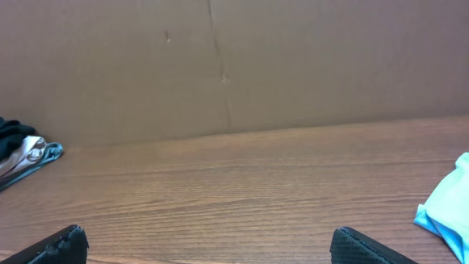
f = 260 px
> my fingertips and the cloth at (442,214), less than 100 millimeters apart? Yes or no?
No
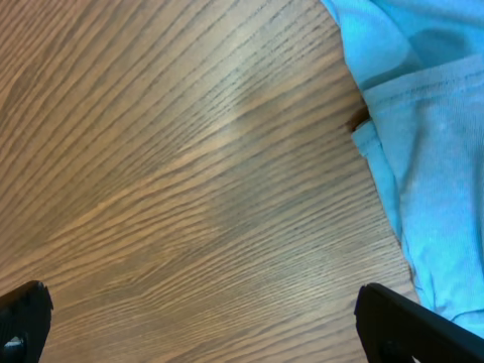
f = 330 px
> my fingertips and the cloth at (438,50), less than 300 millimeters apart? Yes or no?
Yes
